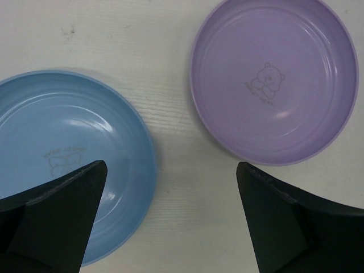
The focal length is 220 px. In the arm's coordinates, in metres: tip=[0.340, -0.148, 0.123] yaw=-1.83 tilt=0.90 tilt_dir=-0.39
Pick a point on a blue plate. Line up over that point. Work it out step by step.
Blue plate: at (63, 153)
Going straight down, the gripper lands at: (160, 155)
Gap right in the picture ≈ -0.104 m
Gap up in the picture ≈ 0.002 m
Picture right, in the arm's axes = (cos(yaw), sin(yaw)) = (cos(-1.83), sin(-1.83)) = (-0.256, -0.967)
Picture up, in the arm's axes = (-sin(yaw), cos(yaw)) = (0.967, -0.256)
Move = gap right × picture right + gap up × picture up = -0.104 × (-0.256, -0.967) + 0.002 × (0.967, -0.256) = (0.029, 0.100) m
Goal = tip + move = (0.340, -0.148) + (0.029, 0.100) = (0.369, -0.048) m
Distance to move = √(0.029² + 0.100²) = 0.104 m
Lined up before moving (within 0.02 m)? 0.104 ≥ 0.02, so no
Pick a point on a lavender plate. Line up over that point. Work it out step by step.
Lavender plate: at (273, 79)
Going straight down, the gripper lands at: (160, 155)
Gap right in the picture ≈ 0.133 m
Gap up in the picture ≈ 0.091 m
Picture right, in the arm's axes = (cos(yaw), sin(yaw)) = (cos(-1.83), sin(-1.83)) = (-0.256, -0.967)
Picture up, in the arm's axes = (-sin(yaw), cos(yaw)) = (0.967, -0.256)
Move = gap right × picture right + gap up × picture up = 0.133 × (-0.256, -0.967) + 0.091 × (0.967, -0.256) = (0.054, -0.152) m
Goal = tip + move = (0.340, -0.148) + (0.054, -0.152) = (0.394, -0.300) m
Distance to move = √(0.054² + (-0.152)²) = 0.161 m
Lined up before moving (within 0.02 m)? 0.161 ≥ 0.02, so no
